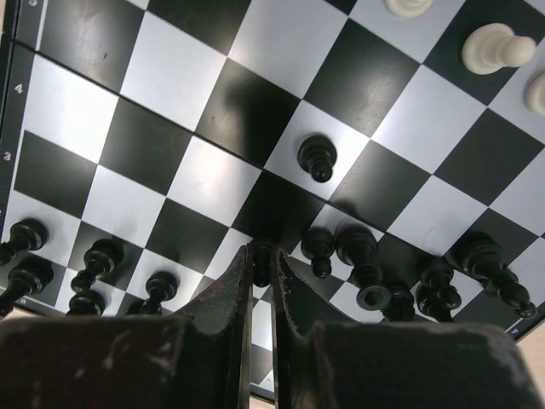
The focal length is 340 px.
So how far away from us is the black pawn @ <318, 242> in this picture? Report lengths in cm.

Along the camera's viewing axis, the black pawn @ <318, 242> is 14.8 cm out.

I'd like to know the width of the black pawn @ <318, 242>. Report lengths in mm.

The black pawn @ <318, 242> is roughly 14 mm across.

